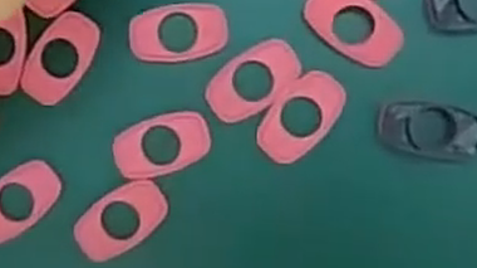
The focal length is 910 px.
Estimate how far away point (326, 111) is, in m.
0.30
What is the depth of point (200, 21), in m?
0.30
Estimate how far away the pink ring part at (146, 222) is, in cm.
30.8
